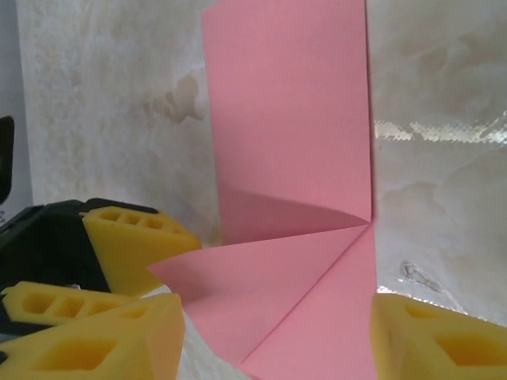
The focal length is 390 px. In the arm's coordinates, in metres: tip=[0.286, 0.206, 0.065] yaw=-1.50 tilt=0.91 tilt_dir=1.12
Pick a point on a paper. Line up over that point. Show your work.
Paper: pixel (278, 299)
Where the gripper would land: (398, 265)
Gap right in the picture ≈ -0.058 m
Gap up in the picture ≈ -0.029 m
Picture right, in the arm's axes = (cos(yaw), sin(yaw)) = (cos(-1.50), sin(-1.50)) = (0.071, -0.997)
Picture up, in the arm's axes = (-sin(yaw), cos(yaw)) = (0.997, 0.071)
Move = gap right × picture right + gap up × picture up = -0.058 × (0.071, -0.997) + (-0.029) × (0.997, 0.071) = (-0.033, 0.056) m
Goal = tip + move = (0.286, 0.206) + (-0.033, 0.056) = (0.253, 0.262) m
Distance to move = √((-0.033)² + 0.056²) = 0.065 m
Already lined up (within 0.02 m)? 0.065 ≥ 0.02, so no
